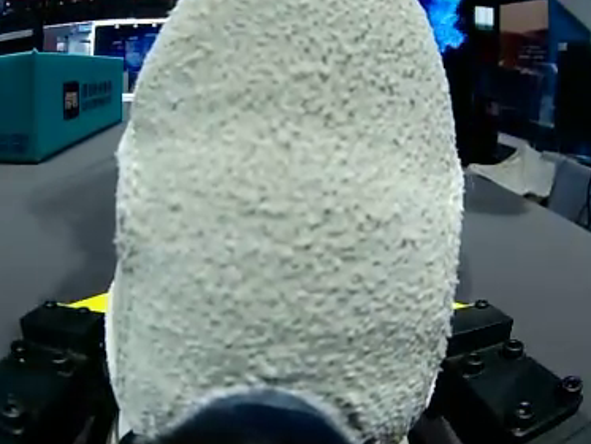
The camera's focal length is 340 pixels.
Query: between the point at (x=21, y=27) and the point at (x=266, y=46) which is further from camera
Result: The point at (x=21, y=27) is deeper.
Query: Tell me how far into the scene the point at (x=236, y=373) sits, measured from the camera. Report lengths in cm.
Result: Its depth is about 5.0 centimetres.
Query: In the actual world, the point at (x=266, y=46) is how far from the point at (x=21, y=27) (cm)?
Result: That's roughly 664.2 centimetres.
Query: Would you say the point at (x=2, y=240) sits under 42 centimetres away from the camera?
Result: Yes.
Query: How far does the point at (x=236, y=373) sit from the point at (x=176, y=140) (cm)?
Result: It's about 3.9 centimetres.
